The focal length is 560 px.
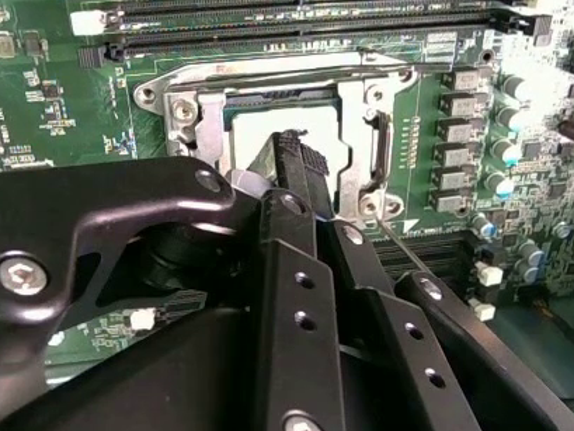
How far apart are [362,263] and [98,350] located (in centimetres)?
16.3

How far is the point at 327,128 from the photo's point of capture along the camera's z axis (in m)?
0.203

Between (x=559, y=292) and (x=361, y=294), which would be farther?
(x=559, y=292)

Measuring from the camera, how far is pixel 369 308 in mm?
104

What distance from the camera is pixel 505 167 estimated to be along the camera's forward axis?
23.5cm

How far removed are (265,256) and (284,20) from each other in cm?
11.1

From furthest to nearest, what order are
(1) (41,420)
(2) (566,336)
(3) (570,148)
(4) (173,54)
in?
(2) (566,336)
(3) (570,148)
(4) (173,54)
(1) (41,420)

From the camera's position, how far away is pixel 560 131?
9.15 inches

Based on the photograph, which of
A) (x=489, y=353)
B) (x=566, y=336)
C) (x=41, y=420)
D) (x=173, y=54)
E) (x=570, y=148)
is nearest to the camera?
(x=41, y=420)

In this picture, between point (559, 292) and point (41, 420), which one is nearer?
point (41, 420)

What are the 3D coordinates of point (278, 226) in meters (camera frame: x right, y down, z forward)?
(-0.002, 0.002, 0.116)

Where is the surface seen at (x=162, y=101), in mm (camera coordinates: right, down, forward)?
(-44, -40, 191)

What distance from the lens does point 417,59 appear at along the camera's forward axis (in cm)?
20.5

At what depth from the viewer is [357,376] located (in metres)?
0.092

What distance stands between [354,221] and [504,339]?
9.5 cm

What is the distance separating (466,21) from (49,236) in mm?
171

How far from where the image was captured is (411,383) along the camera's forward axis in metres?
0.085

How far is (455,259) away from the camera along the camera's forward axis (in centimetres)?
25.0

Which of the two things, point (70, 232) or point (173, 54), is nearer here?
point (70, 232)

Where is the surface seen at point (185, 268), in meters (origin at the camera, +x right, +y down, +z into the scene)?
(-0.021, 0.011, 0.114)

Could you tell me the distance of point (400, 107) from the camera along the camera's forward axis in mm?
213
